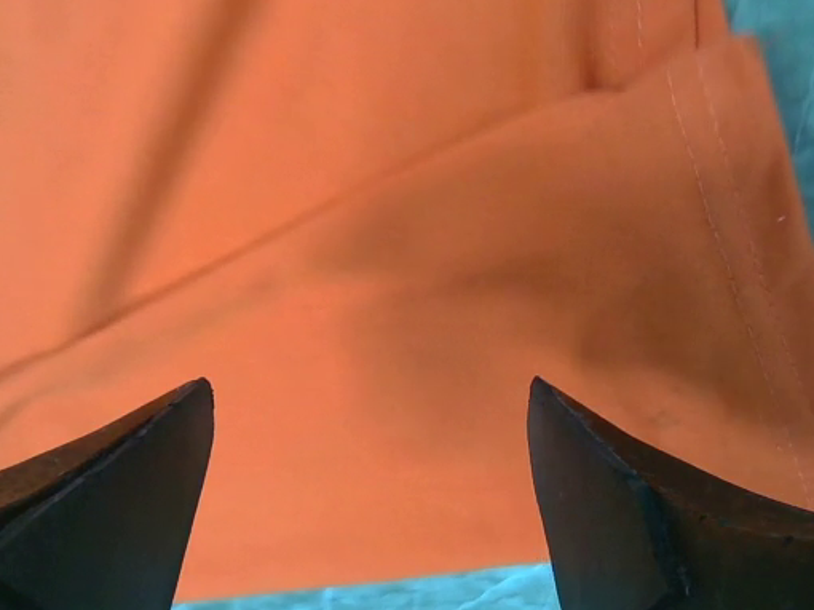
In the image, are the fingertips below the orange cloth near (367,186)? Yes.
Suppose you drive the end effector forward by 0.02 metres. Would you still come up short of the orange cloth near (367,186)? Yes.
